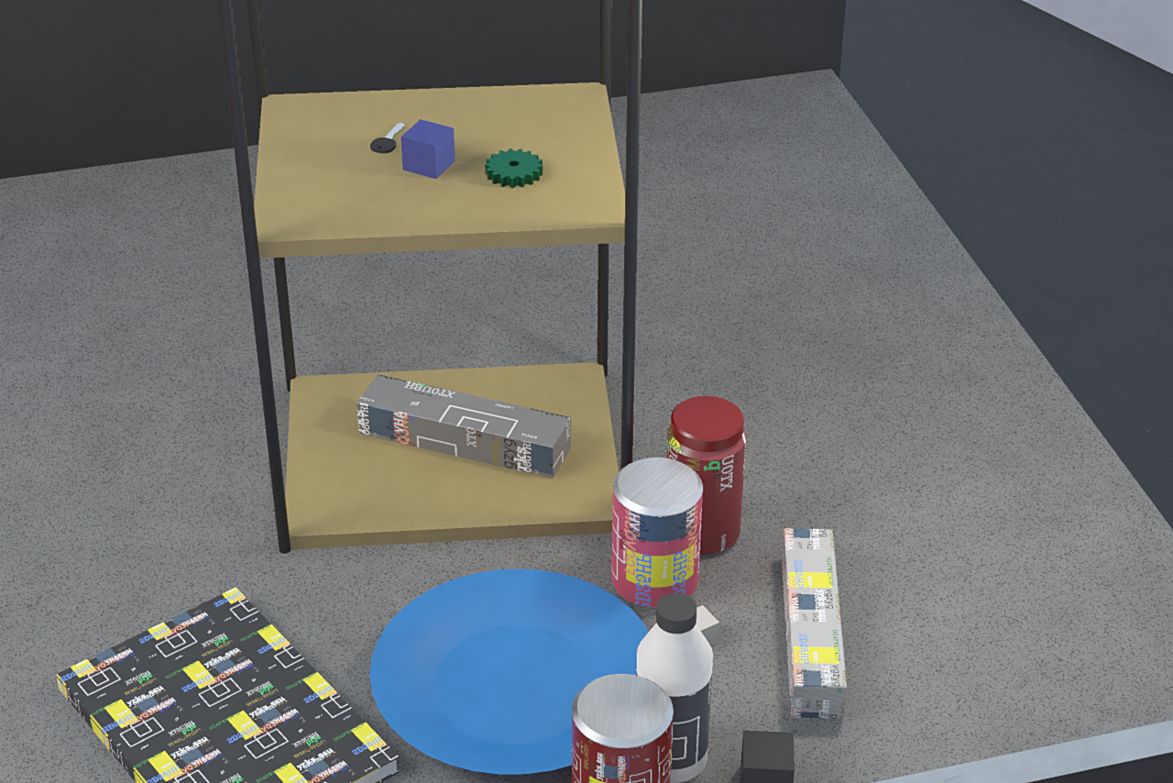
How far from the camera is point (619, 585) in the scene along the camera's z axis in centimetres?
180.4

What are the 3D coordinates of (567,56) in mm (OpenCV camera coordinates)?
(-21, -381, 2437)

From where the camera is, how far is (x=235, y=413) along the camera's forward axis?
6.602 feet

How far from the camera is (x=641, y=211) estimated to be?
229.3 centimetres

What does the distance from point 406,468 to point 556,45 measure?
693 millimetres

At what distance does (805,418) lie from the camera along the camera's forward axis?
2009 mm

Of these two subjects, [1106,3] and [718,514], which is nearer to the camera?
[718,514]

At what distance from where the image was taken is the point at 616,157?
176.8cm

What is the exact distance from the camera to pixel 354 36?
2351 millimetres

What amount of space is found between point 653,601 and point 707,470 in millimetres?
118

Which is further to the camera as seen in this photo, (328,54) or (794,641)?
(328,54)

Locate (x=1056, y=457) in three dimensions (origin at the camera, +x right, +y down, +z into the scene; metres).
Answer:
(0.431, 0.060, 1.964)

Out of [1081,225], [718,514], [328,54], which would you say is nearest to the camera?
[718,514]

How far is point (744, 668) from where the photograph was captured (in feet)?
5.728

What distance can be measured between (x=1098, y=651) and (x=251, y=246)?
763mm

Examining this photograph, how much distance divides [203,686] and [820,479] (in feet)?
1.929

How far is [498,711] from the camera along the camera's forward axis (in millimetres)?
1702
